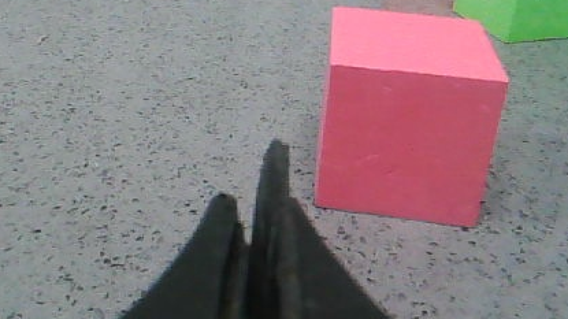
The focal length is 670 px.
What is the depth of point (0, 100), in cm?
31.6
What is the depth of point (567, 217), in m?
0.26
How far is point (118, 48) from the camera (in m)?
0.38
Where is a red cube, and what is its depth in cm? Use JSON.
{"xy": [409, 114], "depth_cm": 23.4}
